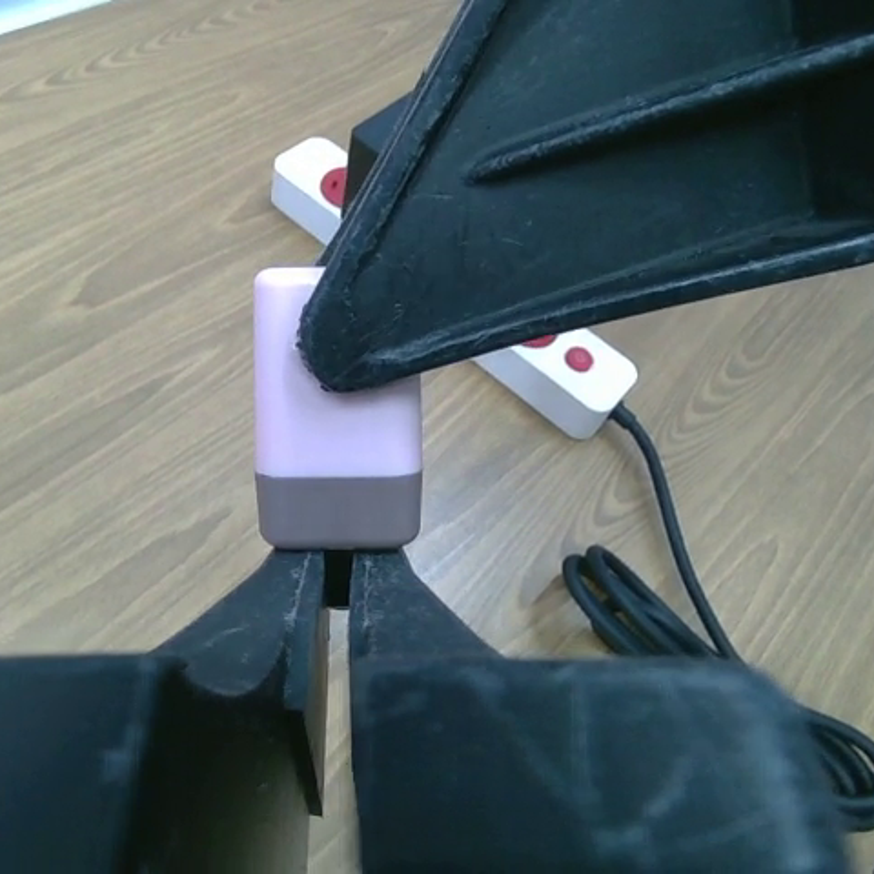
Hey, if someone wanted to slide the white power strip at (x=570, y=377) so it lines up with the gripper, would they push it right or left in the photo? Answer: left
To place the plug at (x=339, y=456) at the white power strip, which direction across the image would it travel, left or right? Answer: right
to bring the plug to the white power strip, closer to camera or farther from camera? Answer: farther
